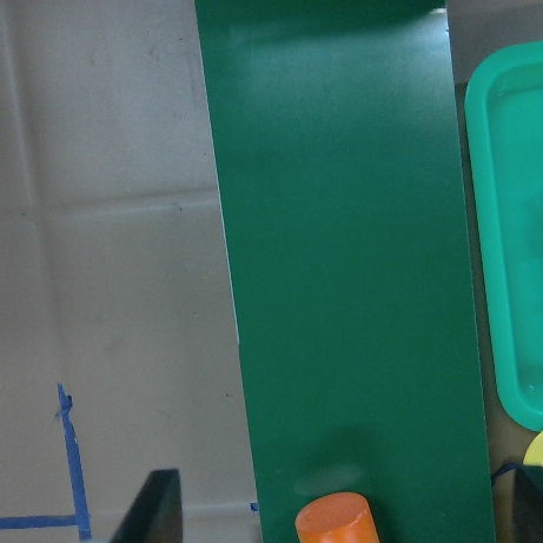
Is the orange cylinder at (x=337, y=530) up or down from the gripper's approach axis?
Move down.
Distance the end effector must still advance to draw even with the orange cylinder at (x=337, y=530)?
About 0.15m along the axis.
